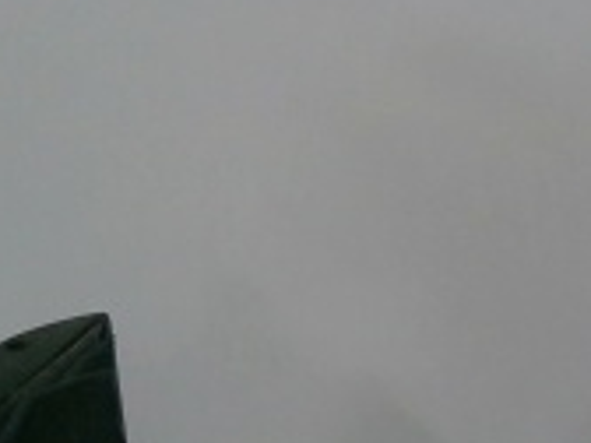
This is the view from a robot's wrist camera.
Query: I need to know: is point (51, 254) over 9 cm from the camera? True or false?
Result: True.
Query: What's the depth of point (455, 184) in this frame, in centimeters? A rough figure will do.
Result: Somewhere near 15 cm.
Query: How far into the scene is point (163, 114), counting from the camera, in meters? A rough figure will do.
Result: It's about 0.18 m away.
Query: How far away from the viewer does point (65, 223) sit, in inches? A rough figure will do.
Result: Close to 7 in.
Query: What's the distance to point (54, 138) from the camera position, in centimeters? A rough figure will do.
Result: It's about 18 cm away.
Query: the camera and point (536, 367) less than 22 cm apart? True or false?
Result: True.
